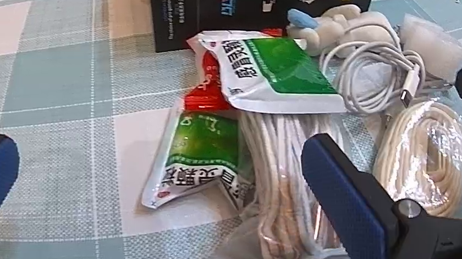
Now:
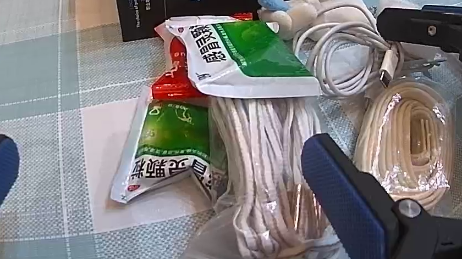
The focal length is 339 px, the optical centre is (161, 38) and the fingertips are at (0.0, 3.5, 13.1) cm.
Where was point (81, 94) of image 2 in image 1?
[114, 101]
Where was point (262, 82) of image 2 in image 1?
[290, 98]
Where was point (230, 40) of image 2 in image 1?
[261, 57]
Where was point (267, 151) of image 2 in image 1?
[292, 164]
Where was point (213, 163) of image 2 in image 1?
[241, 173]
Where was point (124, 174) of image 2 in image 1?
[154, 181]
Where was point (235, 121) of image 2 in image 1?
[264, 135]
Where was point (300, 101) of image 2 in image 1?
[324, 117]
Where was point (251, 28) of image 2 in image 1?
[281, 45]
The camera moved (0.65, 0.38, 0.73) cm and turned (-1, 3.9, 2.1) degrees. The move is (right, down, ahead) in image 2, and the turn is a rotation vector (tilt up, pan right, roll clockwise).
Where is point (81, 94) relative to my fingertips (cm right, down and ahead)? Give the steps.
In image 1: (114, 101)
Lens distortion: too large to triangulate
Depth by eye ≈ 20.0 cm
Right of the camera ≈ -4.9 cm
Down from the camera ≈ 3.4 cm
Offset = (right, down, depth) − fingertips = (-4.9, 3.4, 20.0) − (0.0, 3.5, 13.1) = (-4.9, -0.1, 6.9) cm
Between the fingers? no
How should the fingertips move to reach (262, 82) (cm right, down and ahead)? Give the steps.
In image 1: (290, 98)
Lens distortion: small
Without the rotation = (290, 98) rotated by (1, -3.9, -2.1) degrees = (266, 86)
Shift in x = 266 − 262 = 4 px, too small to triangulate
Depth by eye ≈ 14.1 cm
Right of the camera = (x − centre x) × depth / focal length = (262 − 161) × 14.1 / 339 = 4.2 cm
Down from the camera = (y − centre y) × depth / focal length = (82 − 38) × 14.1 / 339 = 1.8 cm
Offset = (right, down, depth) − fingertips = (4.2, 1.8, 14.1) − (0.0, 3.5, 13.1) = (4.2, -1.7, 1.0) cm
Between the fingers? maybe
